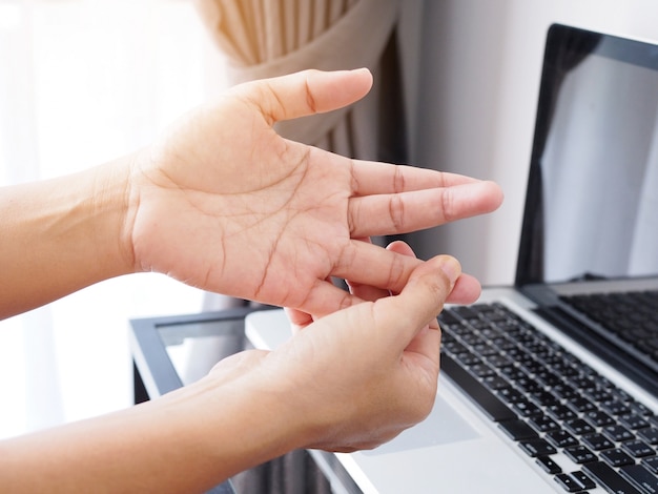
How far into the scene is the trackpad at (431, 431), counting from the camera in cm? 74.9
